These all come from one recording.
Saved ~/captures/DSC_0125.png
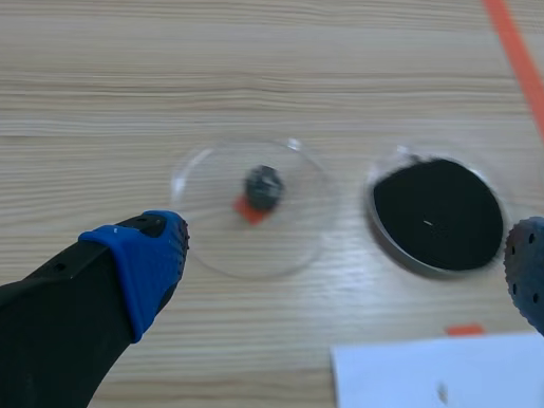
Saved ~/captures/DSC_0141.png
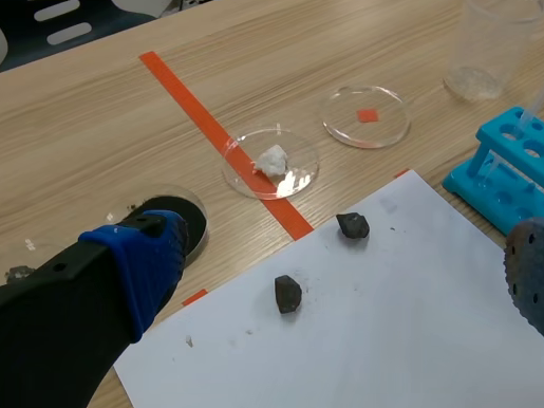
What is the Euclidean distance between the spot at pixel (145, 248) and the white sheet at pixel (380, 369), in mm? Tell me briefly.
That's roughly 231 mm.
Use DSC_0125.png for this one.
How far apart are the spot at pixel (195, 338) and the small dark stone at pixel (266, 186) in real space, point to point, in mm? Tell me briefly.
~82 mm
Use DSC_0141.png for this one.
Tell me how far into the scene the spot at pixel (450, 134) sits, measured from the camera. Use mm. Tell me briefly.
Roughly 416 mm from the viewpoint.
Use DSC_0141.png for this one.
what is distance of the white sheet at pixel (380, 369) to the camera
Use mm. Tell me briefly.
Looks like 276 mm.
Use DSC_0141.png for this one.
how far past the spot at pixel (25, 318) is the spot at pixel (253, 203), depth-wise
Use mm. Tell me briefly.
The gap is 302 mm.
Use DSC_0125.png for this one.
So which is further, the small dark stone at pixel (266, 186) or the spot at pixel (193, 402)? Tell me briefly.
The small dark stone at pixel (266, 186) is farther.
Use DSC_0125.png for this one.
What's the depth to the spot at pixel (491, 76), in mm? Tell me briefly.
It's roughly 306 mm from the lens.
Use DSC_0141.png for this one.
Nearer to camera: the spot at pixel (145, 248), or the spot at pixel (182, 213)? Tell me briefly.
Should be the spot at pixel (145, 248).
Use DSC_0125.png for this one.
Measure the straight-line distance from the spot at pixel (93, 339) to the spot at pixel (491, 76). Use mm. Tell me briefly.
Around 324 mm.
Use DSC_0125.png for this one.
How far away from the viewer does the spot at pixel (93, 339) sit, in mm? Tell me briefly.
Maybe 84 mm.
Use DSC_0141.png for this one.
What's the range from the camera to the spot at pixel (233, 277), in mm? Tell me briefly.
Depth: 326 mm.
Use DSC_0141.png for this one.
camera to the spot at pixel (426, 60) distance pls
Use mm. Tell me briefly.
That's 492 mm.
